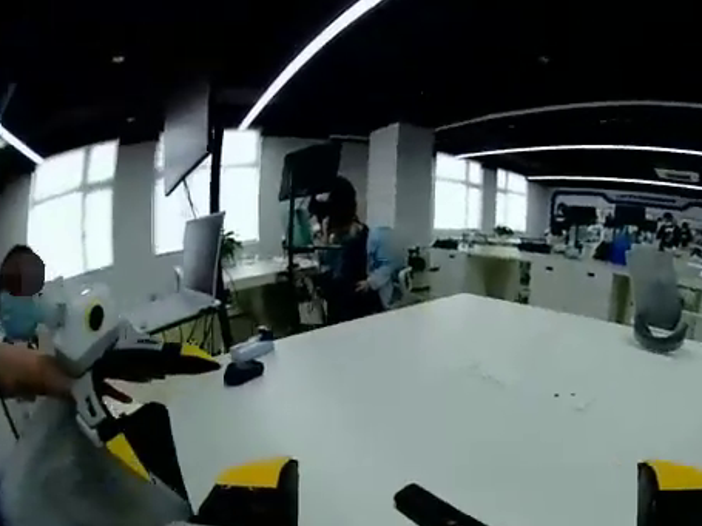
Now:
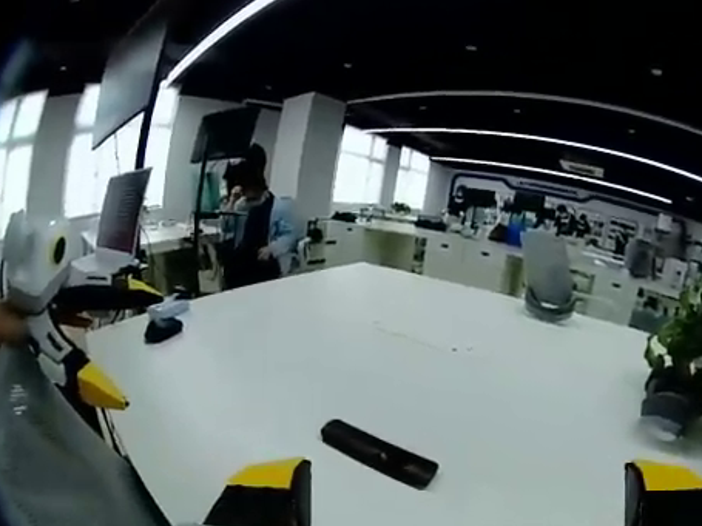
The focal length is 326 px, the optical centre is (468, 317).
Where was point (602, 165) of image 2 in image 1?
[696, 169]
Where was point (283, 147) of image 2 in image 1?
[375, 178]
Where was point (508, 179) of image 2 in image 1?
[606, 193]
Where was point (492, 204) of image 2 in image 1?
[594, 220]
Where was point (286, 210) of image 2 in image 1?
[383, 241]
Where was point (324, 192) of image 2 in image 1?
[423, 220]
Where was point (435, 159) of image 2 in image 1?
[532, 179]
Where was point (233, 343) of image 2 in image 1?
[317, 388]
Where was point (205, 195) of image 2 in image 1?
[297, 230]
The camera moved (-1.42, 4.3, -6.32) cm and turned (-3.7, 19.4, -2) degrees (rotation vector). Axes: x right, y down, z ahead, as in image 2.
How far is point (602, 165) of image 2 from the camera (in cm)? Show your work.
Match in image 1: (696, 169)
Lens distortion: too large to triangulate
Estimated depth ≈ 452.7 cm
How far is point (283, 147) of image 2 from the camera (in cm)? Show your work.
Match in image 1: (375, 178)
Lens distortion: too large to triangulate
Estimated depth ≈ 356.3 cm
